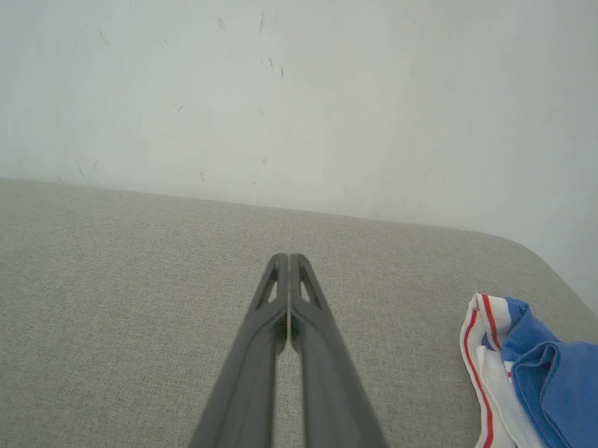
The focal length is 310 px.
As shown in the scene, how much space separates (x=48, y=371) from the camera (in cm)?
20.7

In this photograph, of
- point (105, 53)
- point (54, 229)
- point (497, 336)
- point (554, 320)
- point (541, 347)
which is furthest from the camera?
point (105, 53)

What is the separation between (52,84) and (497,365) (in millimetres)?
791

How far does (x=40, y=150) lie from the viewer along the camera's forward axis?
628 millimetres

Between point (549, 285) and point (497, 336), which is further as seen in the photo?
point (549, 285)

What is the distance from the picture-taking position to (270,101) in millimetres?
527

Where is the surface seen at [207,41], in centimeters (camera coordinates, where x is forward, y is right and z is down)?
(49.7, -14.4, -28.7)

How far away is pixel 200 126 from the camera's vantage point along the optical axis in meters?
0.56

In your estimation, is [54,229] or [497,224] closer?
[54,229]

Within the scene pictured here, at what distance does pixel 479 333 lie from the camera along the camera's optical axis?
26.3cm

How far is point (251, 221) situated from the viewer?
0.43 m

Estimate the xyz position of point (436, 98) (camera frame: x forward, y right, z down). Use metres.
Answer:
(0.495, 0.215, -0.195)

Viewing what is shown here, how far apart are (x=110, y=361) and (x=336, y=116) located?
0.46 meters

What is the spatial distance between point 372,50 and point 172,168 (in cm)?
41.0

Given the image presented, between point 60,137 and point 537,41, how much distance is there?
837mm

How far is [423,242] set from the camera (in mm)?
424

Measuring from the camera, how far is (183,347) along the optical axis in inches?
9.26

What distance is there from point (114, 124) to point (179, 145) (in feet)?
0.42

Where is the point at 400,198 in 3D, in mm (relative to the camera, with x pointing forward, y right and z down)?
(579, 189, -46)

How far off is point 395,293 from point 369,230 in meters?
0.14

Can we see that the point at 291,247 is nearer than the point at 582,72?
Yes

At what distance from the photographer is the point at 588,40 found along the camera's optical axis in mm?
435

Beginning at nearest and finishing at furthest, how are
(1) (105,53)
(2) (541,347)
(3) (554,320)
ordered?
1. (2) (541,347)
2. (3) (554,320)
3. (1) (105,53)
